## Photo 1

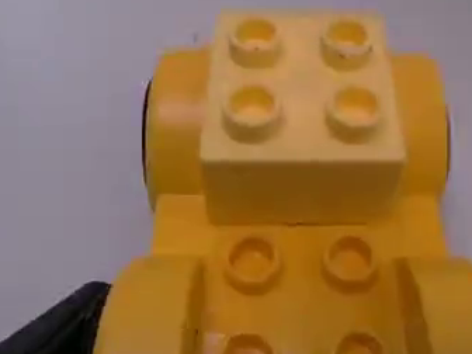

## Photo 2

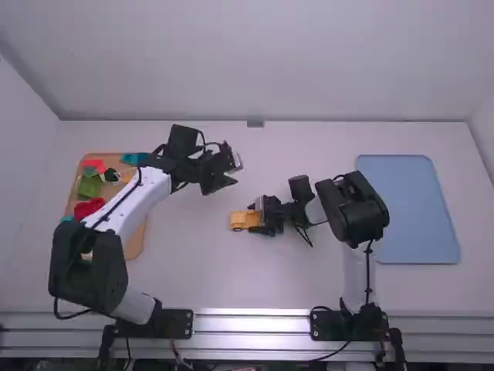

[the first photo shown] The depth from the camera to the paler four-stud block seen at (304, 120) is 9.1 centimeters.
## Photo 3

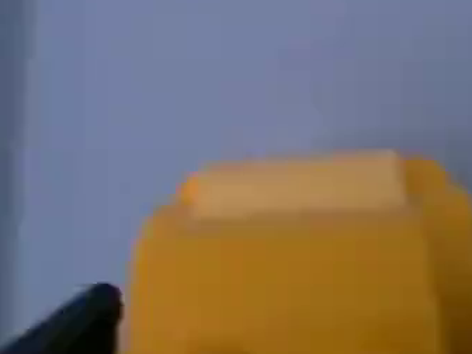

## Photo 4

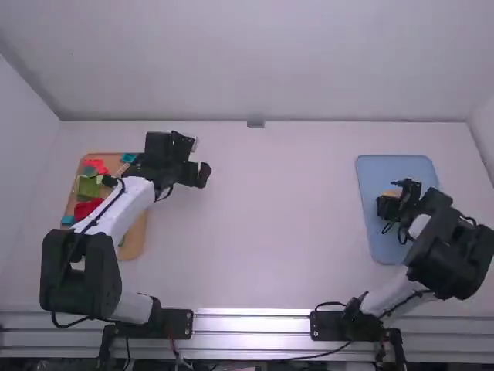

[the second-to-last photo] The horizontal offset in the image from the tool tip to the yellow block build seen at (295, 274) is 0.3 centimeters left.
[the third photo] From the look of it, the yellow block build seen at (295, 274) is 7.2 centimeters from the camera.
